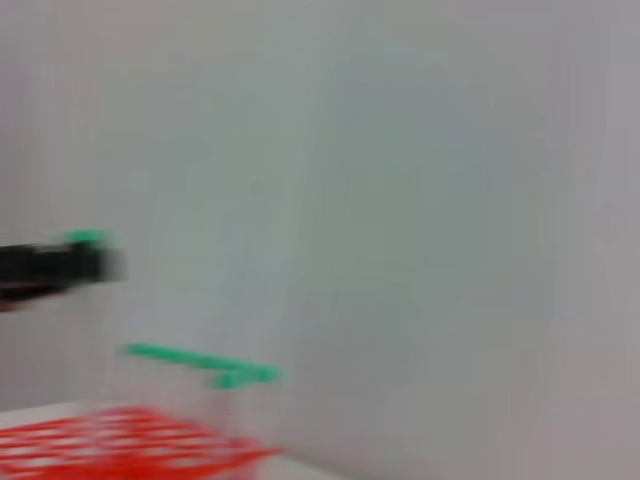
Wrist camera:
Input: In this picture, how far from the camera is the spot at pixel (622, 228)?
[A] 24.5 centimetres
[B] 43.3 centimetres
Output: B
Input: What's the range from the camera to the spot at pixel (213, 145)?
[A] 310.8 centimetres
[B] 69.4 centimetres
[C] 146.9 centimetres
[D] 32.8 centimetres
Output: B
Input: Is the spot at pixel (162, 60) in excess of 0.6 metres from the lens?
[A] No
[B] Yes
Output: B
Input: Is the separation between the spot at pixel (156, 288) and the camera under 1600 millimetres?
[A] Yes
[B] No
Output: A
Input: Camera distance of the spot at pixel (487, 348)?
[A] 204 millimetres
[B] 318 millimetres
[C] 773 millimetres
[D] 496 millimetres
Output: D
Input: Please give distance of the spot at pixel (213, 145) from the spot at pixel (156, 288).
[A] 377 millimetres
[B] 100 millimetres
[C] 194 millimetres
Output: C
